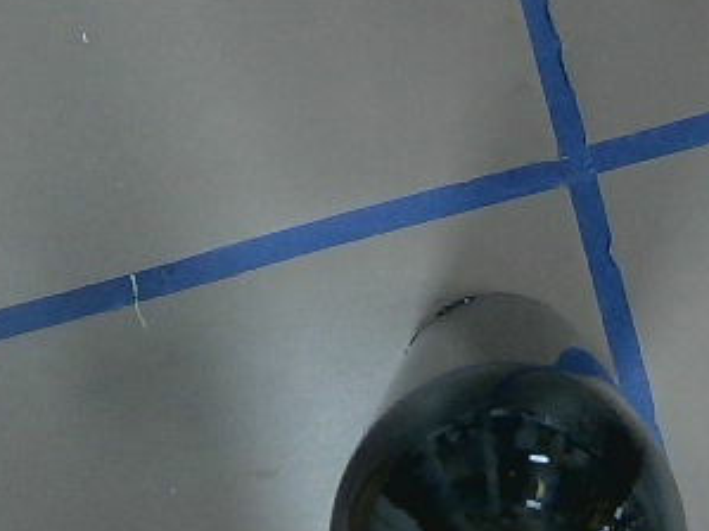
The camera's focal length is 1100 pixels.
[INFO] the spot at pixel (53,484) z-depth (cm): 39.1
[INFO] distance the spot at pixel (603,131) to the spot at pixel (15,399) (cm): 21.8
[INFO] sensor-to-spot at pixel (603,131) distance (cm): 35.4
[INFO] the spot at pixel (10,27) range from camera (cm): 37.4
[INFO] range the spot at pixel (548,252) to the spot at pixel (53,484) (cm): 18.7
